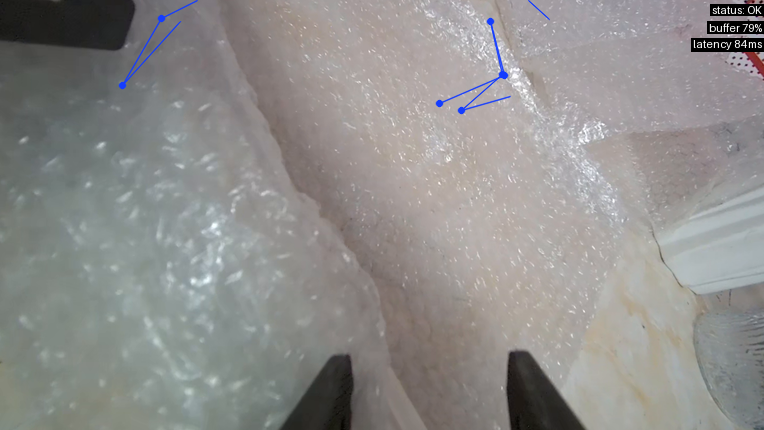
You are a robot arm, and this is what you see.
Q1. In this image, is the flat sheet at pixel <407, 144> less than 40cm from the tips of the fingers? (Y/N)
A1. Y

